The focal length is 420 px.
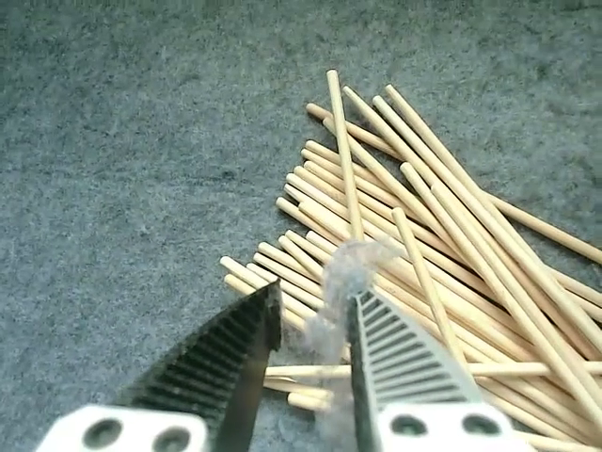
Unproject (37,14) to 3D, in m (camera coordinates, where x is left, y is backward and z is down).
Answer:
(0.183, -0.294, -0.147)

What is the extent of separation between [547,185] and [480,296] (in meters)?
0.07

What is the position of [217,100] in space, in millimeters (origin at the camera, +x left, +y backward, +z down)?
(50, -255, -75)

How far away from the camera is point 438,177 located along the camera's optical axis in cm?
21.7

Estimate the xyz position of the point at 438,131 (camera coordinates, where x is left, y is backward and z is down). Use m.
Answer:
(-0.073, -0.226, -0.050)

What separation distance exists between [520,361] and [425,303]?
0.05 meters

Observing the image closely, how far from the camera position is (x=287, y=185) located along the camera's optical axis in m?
0.23

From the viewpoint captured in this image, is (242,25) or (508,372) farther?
(242,25)

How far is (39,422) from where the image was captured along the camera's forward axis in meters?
0.24

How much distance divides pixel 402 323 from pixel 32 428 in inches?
9.54

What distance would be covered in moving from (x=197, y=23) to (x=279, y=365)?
0.21 m

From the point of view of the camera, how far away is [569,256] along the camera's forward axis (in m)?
0.20

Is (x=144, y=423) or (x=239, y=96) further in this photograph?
(x=239, y=96)

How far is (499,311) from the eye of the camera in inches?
7.94

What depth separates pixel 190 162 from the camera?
251mm

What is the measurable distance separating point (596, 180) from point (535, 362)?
0.09 meters

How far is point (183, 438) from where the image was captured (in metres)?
0.07

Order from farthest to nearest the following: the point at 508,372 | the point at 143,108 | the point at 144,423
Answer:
the point at 143,108 > the point at 508,372 > the point at 144,423

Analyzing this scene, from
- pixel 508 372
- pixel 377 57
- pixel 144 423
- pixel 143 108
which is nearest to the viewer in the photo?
pixel 144 423

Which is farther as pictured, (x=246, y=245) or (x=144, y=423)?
(x=246, y=245)

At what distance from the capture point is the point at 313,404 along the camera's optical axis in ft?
0.66

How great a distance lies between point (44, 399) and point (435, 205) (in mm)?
242

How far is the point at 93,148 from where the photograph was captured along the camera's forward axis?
0.871ft
